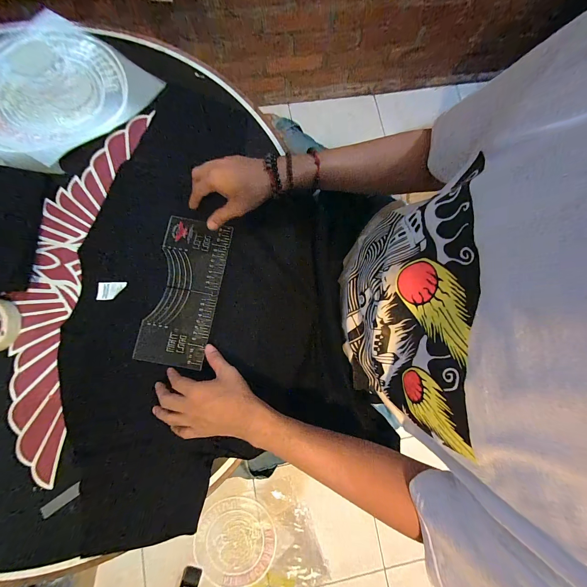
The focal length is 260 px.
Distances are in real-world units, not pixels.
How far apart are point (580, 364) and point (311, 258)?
0.375m

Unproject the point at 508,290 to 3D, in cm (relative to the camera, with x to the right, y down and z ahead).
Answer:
(15.6, -0.2, 18.8)

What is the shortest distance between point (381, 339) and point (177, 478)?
386mm

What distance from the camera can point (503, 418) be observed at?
0.176 metres

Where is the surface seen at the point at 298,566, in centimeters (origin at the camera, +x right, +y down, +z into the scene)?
(1.8, 96.4, 91.2)

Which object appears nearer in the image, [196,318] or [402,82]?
[196,318]

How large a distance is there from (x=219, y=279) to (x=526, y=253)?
409 mm

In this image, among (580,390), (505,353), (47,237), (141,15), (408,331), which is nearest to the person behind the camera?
(580,390)

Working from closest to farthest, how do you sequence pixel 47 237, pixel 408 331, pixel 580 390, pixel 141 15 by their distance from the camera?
pixel 580 390
pixel 408 331
pixel 47 237
pixel 141 15

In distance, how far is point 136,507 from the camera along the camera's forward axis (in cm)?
39.9

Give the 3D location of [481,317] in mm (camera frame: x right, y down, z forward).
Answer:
(147, 19, 203)

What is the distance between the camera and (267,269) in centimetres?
47.2

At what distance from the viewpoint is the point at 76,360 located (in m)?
0.437

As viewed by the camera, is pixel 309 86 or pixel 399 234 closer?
pixel 399 234

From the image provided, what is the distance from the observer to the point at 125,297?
448 millimetres

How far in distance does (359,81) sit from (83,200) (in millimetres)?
1224

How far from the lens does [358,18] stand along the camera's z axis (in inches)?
35.25

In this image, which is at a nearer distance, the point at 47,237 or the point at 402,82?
the point at 47,237

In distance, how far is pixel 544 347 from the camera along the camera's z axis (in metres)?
0.159

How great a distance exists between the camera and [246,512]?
939 mm

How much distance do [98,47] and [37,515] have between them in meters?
0.876

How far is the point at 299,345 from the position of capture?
1.555ft

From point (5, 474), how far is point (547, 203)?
2.474ft
